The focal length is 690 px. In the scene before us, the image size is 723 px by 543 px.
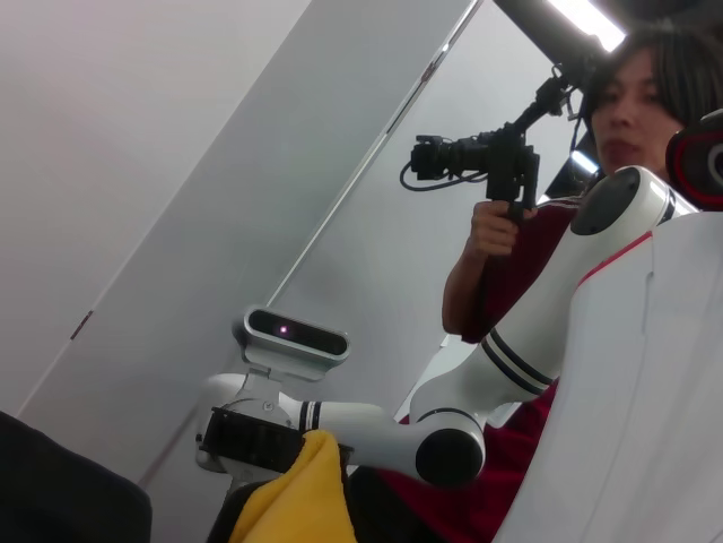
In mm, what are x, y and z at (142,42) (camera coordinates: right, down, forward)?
(-249, -274, 818)

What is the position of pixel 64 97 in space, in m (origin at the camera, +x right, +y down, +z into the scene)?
(-0.327, -0.200, 0.788)

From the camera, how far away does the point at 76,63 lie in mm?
785

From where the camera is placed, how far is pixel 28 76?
764 mm

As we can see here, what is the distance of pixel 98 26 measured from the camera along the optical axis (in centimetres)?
78.9

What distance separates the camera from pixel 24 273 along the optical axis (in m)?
0.809

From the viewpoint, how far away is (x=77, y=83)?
79.0 centimetres

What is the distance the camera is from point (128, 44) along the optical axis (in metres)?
0.810

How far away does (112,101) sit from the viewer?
81.6cm

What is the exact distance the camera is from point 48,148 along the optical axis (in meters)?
0.791

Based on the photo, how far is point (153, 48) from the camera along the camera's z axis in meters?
0.827
